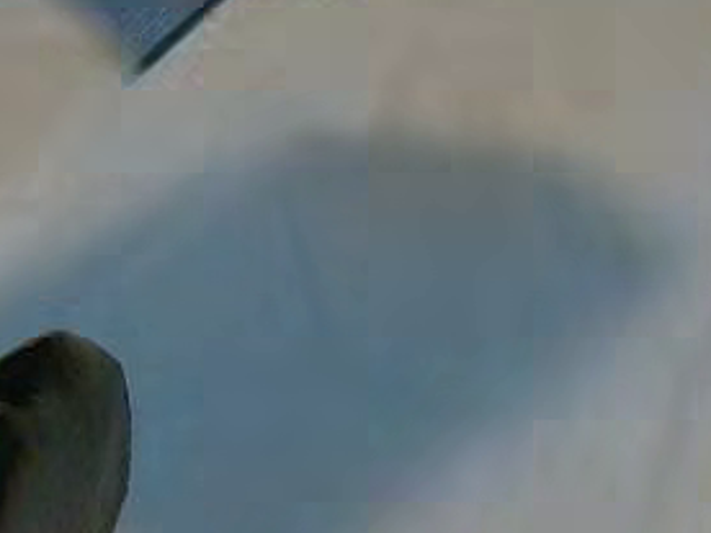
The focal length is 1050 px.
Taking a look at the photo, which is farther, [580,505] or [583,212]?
[583,212]

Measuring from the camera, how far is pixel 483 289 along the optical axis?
1.116 feet

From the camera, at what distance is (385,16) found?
49.0 cm

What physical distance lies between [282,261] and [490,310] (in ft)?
0.24

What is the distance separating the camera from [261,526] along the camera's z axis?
10.67 inches

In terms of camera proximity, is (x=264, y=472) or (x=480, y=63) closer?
(x=264, y=472)

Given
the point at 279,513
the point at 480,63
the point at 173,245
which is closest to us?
the point at 279,513

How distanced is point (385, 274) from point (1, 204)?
138mm

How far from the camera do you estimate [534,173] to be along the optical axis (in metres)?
0.39

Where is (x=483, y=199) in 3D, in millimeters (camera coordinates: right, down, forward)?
(46, -24, 378)

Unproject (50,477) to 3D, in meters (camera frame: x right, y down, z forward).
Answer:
(-0.024, 0.017, 0.081)

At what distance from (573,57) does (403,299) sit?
183 mm

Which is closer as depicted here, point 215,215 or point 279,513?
point 279,513

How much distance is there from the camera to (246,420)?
0.30m

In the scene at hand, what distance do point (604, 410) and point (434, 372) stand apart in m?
0.05

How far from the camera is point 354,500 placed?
277mm

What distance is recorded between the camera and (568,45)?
472 millimetres

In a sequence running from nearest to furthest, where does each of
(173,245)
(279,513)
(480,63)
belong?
(279,513)
(173,245)
(480,63)

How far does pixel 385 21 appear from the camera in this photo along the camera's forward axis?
19.12 inches

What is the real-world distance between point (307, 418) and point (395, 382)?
3.0 centimetres

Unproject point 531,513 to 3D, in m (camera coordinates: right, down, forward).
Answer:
(0.047, 0.066, 0.274)

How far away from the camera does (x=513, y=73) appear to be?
450 millimetres

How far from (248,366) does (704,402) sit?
13.6 cm
